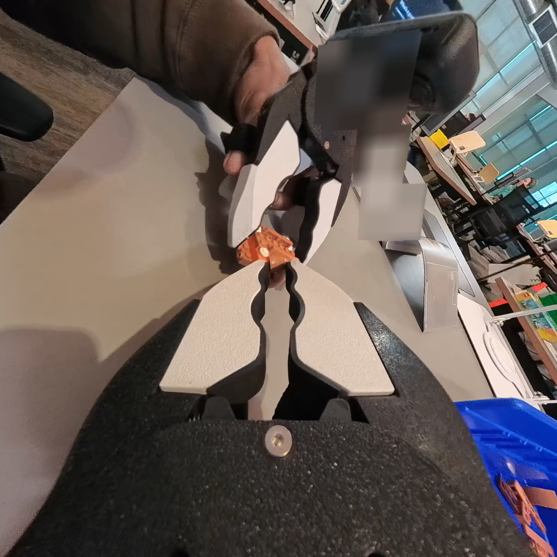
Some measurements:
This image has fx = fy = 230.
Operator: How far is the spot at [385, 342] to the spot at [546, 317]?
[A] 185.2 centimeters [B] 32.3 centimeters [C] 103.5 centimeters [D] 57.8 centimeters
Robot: [A]
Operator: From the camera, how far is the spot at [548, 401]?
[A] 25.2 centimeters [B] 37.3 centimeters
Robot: [B]
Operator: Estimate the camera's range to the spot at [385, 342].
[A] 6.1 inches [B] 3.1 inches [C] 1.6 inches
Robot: [B]
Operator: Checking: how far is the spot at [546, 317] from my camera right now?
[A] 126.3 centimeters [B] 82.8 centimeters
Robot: [A]
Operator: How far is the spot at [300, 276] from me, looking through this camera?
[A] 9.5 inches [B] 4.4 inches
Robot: [B]
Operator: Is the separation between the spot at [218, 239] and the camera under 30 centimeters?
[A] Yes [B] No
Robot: [A]
